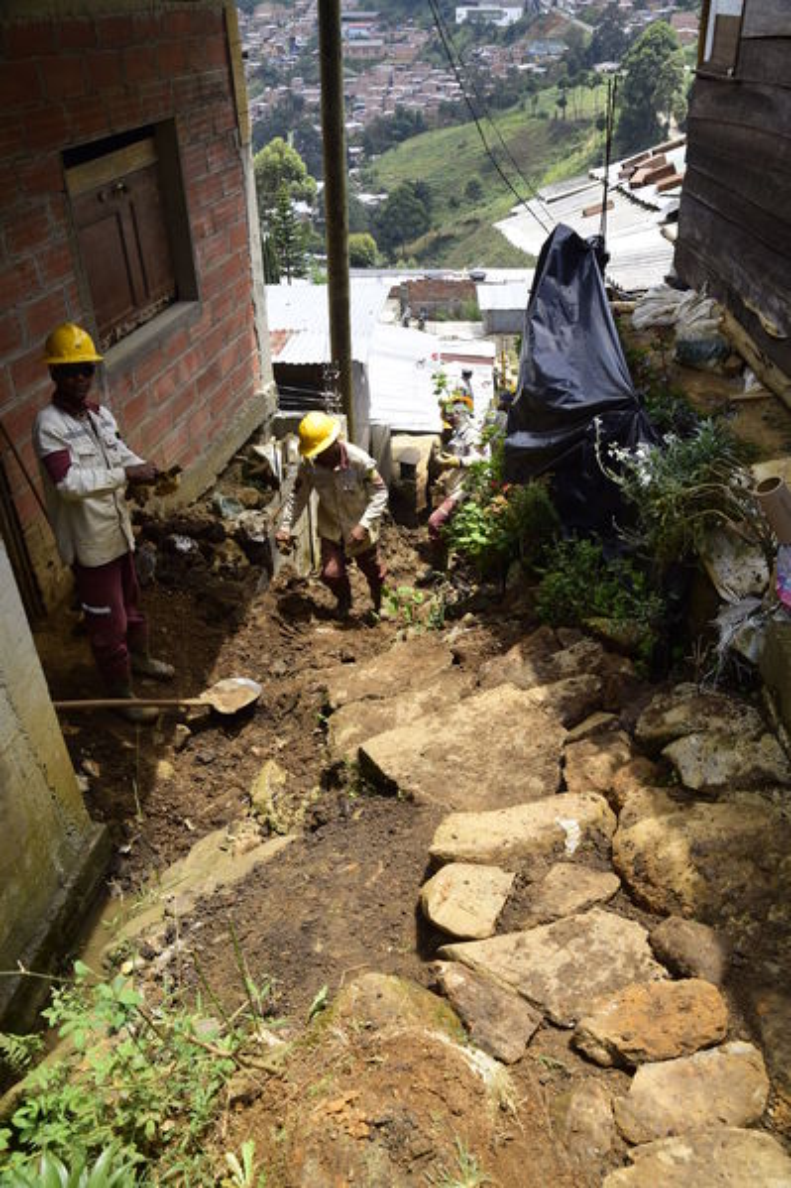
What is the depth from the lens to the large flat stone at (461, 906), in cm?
295.9
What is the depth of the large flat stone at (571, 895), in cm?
298.4
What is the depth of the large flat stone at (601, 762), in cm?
368.2
